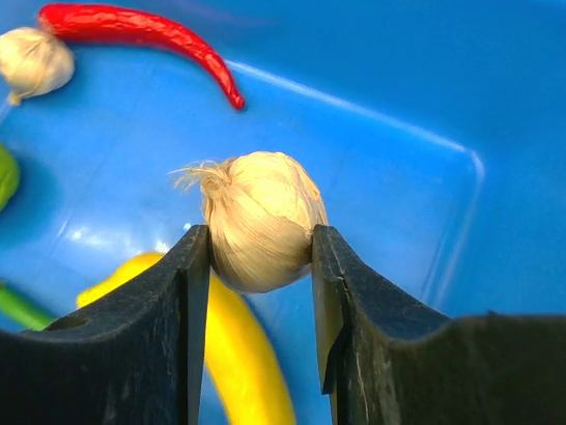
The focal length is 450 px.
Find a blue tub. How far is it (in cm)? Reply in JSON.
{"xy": [470, 78], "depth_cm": 24.3}
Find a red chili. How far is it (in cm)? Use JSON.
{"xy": [82, 23], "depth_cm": 31.1}
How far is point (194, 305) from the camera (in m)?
0.112
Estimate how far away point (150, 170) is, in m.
0.301
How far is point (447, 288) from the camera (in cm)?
26.3
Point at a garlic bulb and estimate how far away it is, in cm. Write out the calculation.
Pixel: (261, 197)
Opposite edges: (235, 158), (289, 283)
Size in pixels = √((289 − 235)² + (283 − 158)²) = 136 px
Physical size ≈ 4.4 cm
Distance from the camera = focal length × physical size ÷ size in pixels = 450 × 4.4 ÷ 136 = 14.6 cm
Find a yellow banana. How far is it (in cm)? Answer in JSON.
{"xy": [241, 357], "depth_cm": 22.9}
